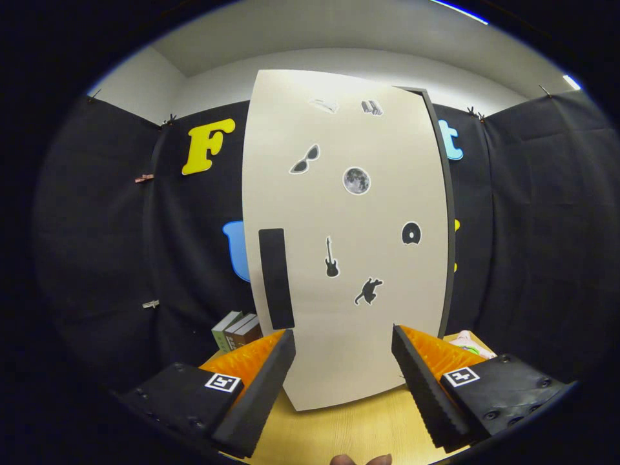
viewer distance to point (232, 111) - 33 inches.
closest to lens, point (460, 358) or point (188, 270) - Point (460, 358).
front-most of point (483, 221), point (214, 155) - Point (483, 221).
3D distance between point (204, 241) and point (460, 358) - 38 inches.
